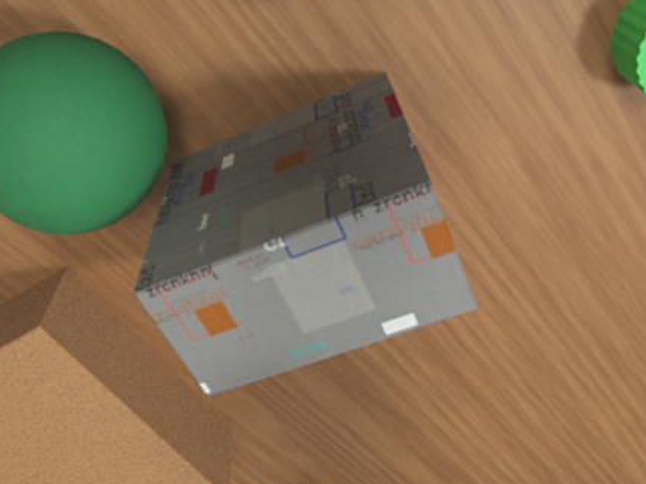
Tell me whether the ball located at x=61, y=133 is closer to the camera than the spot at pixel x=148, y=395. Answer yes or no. Yes.
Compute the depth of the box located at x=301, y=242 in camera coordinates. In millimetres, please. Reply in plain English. The box located at x=301, y=242 appears at a camera distance of 177 mm.
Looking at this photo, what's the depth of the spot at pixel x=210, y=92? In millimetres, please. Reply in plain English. From where the picture was taken, the spot at pixel x=210, y=92 is about 241 mm away.
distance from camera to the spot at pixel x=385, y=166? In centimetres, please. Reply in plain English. Measured from the camera, the spot at pixel x=385, y=166 is 18.4 cm away.
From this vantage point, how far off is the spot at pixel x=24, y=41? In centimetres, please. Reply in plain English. Looking through the camera, the spot at pixel x=24, y=41 is about 19.0 cm away.
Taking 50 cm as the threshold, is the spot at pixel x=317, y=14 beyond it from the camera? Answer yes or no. No.
